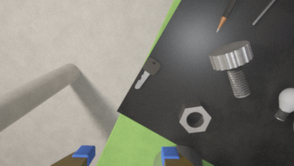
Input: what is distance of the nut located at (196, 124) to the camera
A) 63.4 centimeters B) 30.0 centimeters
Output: B
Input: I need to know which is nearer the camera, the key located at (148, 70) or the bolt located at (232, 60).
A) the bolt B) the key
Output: A
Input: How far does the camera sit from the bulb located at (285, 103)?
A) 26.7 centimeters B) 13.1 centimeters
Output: A
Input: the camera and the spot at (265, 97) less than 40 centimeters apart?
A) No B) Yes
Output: B
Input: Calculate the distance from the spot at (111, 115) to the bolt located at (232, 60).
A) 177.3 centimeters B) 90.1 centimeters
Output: B
